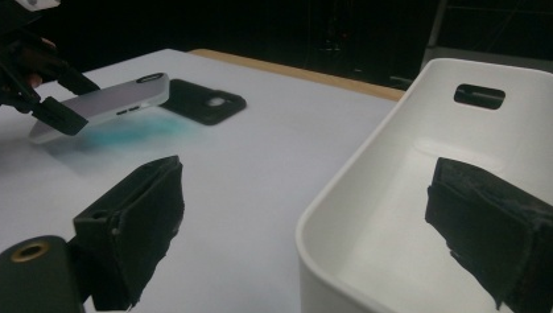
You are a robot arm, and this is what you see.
line length the surface at (263, 97) to the surface at (301, 211):
9.5 inches
viewer distance to the surface at (393, 280):
7.6 inches
the surface at (301, 211) camera depth:
9.6 inches
the surface at (465, 12) distance to camera:
55.5 inches
Euclidean distance the surface at (296, 254) to the surface at (393, 280):
2.7 inches
farther-by the surface at (296, 254) vs the surface at (450, 173):
5.1 inches
